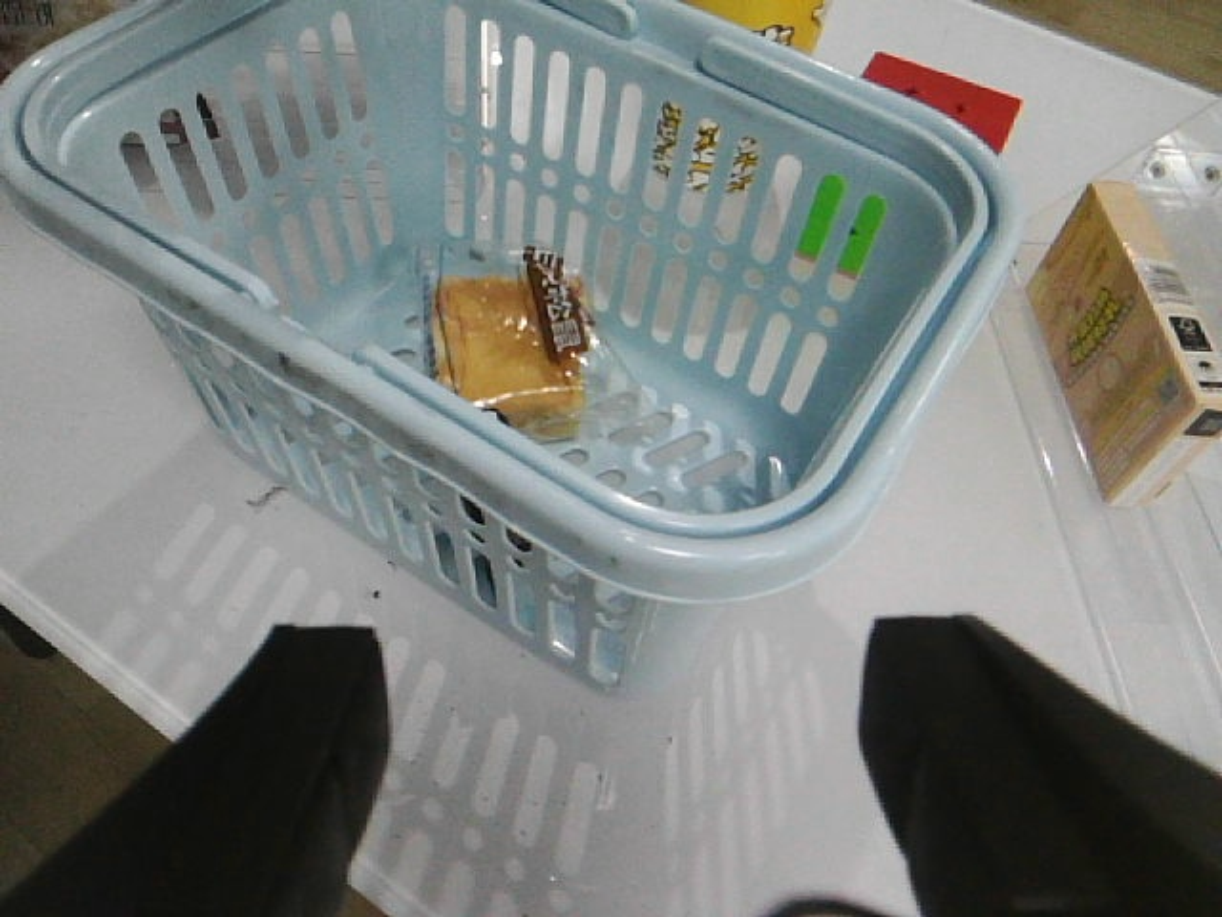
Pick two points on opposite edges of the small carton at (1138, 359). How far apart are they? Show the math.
Physical span ≈ 16.0 cm
Edge pixels: (1080, 196), (1179, 474)
Apparent span = √((1179 - 1080)² + (474 - 196)²) = 295 px
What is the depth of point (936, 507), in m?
0.48
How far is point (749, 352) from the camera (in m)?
0.45
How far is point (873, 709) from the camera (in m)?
0.11
